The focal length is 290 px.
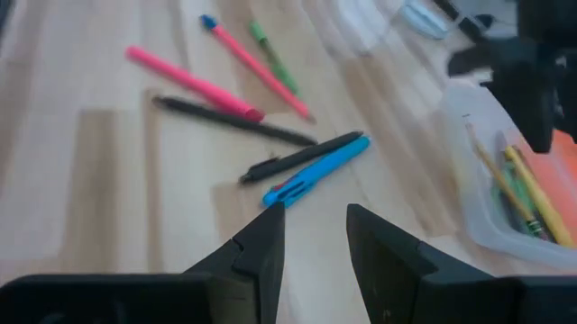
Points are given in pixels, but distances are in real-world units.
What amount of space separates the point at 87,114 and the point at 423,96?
38.9 centimetres

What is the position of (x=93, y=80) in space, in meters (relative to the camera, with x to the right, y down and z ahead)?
(-0.160, -0.068, 0.237)

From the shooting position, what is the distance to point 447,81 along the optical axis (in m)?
0.457

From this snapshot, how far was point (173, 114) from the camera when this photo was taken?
0.244 metres

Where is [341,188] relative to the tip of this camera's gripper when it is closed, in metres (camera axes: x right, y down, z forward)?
(0.035, 0.003, 0.149)

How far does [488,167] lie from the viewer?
327 mm

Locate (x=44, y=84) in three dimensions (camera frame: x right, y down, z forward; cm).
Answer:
(-18.6, -6.1, 22.0)

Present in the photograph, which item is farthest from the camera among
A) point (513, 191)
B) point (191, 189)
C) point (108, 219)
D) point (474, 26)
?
point (474, 26)

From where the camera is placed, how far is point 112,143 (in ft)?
0.693

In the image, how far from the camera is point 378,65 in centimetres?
41.2

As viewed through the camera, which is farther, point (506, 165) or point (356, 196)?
point (506, 165)

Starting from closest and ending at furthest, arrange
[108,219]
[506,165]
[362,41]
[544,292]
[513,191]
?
1. [544,292]
2. [108,219]
3. [513,191]
4. [506,165]
5. [362,41]

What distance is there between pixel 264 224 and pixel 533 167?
0.409 meters

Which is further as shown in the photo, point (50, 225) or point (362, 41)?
point (362, 41)

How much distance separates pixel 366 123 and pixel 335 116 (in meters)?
0.038

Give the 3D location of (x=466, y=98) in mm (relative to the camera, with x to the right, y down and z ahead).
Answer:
(232, -86, 380)

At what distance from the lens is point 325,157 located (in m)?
0.262

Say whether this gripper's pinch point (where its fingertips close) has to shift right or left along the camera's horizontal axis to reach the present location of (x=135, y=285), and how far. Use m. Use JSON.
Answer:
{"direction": "left", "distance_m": 0.029}

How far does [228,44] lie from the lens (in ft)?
1.050

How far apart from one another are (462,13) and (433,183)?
1.680 ft

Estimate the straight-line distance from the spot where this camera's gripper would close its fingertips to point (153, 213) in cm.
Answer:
13.0

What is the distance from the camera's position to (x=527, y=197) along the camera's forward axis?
0.312m

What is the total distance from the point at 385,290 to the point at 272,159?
0.179 meters

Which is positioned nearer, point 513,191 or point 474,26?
point 513,191

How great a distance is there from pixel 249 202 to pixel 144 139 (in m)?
0.093

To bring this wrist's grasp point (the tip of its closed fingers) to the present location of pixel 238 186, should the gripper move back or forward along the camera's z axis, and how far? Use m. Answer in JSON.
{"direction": "forward", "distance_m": 0.116}

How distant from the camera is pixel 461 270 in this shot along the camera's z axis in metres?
0.060
